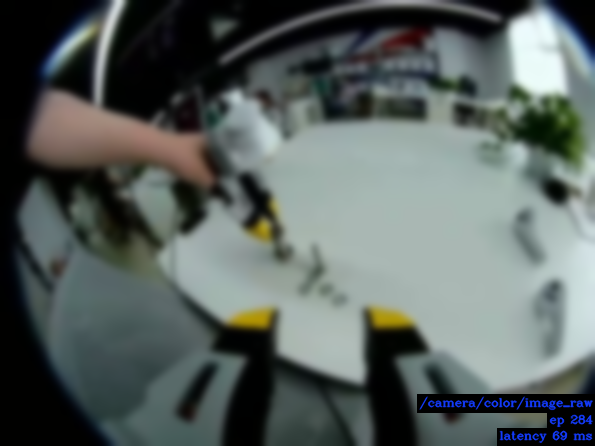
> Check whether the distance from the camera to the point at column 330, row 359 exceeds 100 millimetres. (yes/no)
Yes.
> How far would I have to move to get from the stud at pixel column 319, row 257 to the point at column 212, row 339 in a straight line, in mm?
232 millimetres.
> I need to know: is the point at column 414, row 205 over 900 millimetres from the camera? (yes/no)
No.
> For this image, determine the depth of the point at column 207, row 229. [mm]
516 millimetres.
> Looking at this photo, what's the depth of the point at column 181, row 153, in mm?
190 millimetres.
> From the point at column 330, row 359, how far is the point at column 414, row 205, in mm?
344 millimetres.
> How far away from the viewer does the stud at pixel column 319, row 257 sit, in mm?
299 millimetres.
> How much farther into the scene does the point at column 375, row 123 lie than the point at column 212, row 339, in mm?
691 millimetres.
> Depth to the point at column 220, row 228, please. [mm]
499 millimetres.
